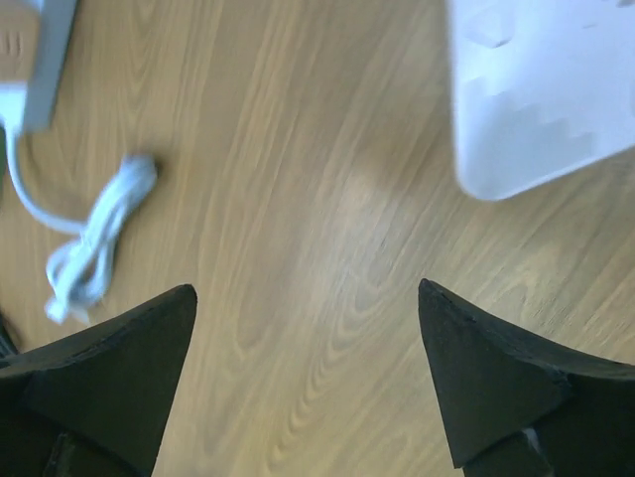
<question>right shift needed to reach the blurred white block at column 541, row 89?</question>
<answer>Yes</answer>
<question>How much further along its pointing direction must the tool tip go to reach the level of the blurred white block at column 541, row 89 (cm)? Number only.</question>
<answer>6.2</answer>
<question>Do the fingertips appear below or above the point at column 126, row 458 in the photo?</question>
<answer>Above</answer>
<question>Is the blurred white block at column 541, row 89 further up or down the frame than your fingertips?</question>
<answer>Up</answer>
